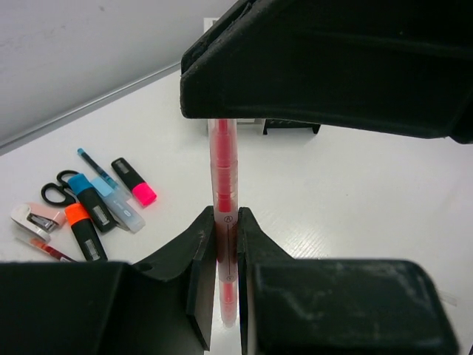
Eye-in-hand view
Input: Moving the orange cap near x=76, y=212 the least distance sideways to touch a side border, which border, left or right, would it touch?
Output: left
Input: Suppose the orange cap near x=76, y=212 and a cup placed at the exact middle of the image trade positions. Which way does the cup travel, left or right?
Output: left
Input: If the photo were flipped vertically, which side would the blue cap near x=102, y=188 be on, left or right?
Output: left
